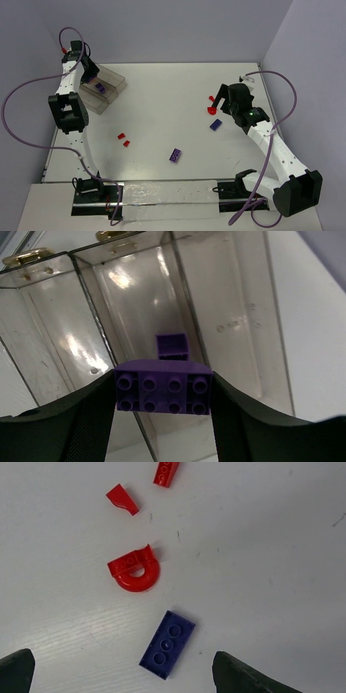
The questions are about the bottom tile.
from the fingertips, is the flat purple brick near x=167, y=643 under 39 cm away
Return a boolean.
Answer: true
